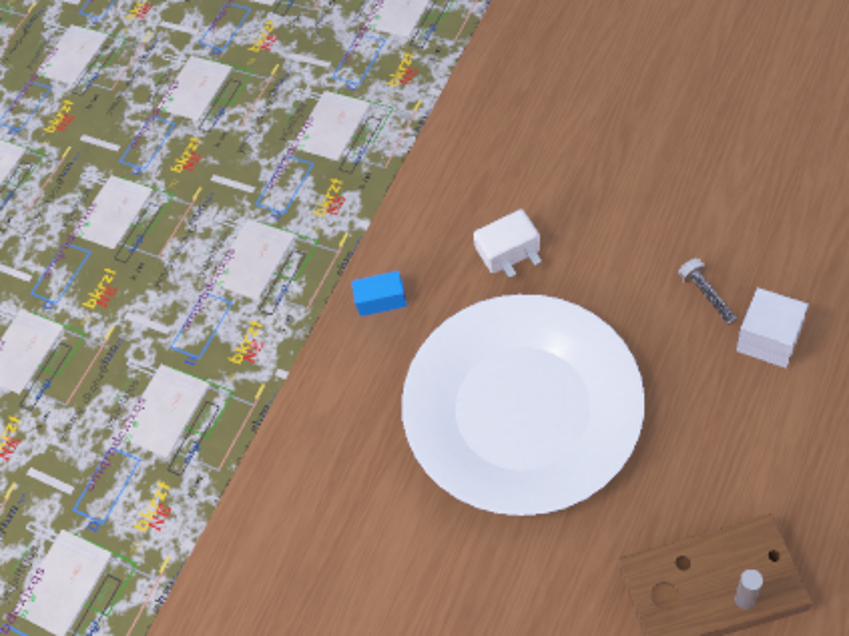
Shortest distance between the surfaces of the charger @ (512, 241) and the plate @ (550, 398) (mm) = 19 mm
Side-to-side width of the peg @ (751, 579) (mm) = 12 mm
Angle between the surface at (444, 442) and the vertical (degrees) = 67°
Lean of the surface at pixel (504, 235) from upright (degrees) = 89°
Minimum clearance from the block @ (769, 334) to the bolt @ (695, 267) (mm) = 7 mm
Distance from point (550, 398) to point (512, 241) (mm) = 127 mm
